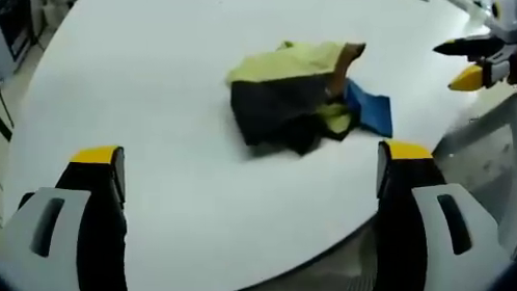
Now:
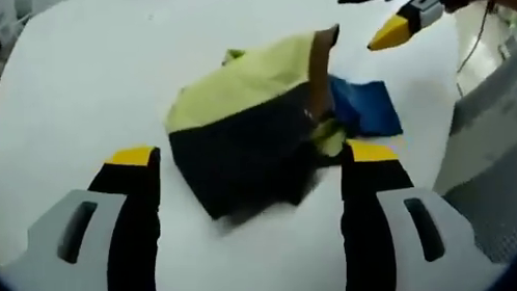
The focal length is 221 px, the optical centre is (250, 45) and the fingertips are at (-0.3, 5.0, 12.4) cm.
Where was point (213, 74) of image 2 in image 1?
[271, 52]
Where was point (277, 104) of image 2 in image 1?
[311, 79]
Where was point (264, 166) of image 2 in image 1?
[291, 115]
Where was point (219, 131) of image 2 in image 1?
[268, 87]
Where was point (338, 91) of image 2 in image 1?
[352, 90]
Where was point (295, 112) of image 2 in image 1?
[320, 87]
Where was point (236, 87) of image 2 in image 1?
[286, 62]
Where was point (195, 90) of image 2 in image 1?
[257, 58]
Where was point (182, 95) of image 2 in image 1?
[246, 59]
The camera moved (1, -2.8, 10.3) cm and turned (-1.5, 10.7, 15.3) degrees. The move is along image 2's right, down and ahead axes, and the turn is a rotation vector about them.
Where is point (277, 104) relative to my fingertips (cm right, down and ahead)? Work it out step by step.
Same point in image 1: (311, 79)
Lens distortion: small
Corrected for the turn = (311, 79) rotated by (1.5, -10.7, -15.3) degrees = (274, 61)
Parallax in y = 61 − 104 = -43 px
Pixels from centre = 61 − 45 = 16 px
Depth = (focal length × move down − pixels from centre × move ahead) ÷ parallax = (221 × (-2.8) − 16 × 10.3) ÷ (-43) = (-618.8 − 164.8) ÷ (-43) = -783.6 ÷ (-43) = 18.2 cm
Right of the camera ≈ 2.3 cm
Down from the camera ≈ 5.0 cm
Offset = (right, down, depth) − fingertips = (2.3, 5.0, 18.2) − (-0.3, 5.0, 12.4) = (2.6, 0.0, 5.8) cm
Is that point where the fingertips would close? no
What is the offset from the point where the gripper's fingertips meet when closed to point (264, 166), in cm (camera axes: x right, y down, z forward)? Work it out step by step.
Same point in image 1: (291, 115)
Lens distortion: too large to triangulate
Depth by eye ≈ 15.2 cm
Right of the camera ≈ 1.0 cm
Down from the camera ≈ 9.4 cm
Offset = (right, down, depth) − fingertips = (1.0, 9.4, 15.2) − (-0.3, 5.0, 12.4) = (1.3, 4.4, 2.8) cm
Is that point where the fingertips would close? no
